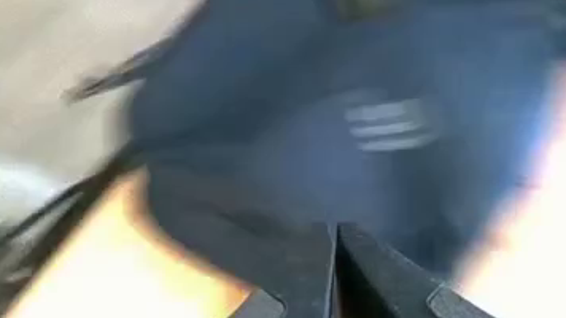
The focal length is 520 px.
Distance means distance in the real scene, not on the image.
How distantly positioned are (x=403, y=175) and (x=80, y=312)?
8.38 inches

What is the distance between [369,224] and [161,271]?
5.06 inches

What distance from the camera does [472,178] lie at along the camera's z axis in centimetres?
34.0

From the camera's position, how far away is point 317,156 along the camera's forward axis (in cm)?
34.8

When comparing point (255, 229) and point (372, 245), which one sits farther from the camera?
point (255, 229)

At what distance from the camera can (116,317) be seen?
280 millimetres

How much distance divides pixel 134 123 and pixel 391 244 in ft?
0.633

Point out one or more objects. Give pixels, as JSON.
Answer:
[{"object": "small white logo", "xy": [390, 120]}]

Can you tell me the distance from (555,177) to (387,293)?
13.13 inches

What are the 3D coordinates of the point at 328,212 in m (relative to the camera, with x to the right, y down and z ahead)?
(0.028, 0.033, 0.324)

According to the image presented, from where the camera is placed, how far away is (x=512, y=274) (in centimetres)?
30.9

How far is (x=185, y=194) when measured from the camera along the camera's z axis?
32.9 centimetres

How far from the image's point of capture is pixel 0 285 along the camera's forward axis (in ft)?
0.914

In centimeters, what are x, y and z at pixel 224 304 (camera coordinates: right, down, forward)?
(-3.2, 8.1, 28.8)

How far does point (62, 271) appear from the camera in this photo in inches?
11.60

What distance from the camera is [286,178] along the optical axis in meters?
0.337

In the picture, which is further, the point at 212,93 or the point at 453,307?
the point at 212,93
